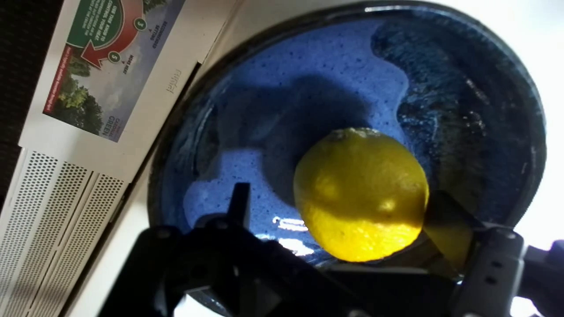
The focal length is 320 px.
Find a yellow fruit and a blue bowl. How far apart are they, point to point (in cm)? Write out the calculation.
Yellow fruit: pixel (361, 194), depth ≈ 14.8 cm
Blue bowl: pixel (282, 66), depth ≈ 15.4 cm
Gap across the image ≈ 7.1 cm
Depth gap = 15.4 - 14.8 = 0.6 cm
Straight-line distance = √(gap across the image² + depth gap²) = √(7.1² + 0.6²) = 7.1 cm
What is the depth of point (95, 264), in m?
0.237
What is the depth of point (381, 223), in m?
0.149
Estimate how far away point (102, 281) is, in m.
0.242
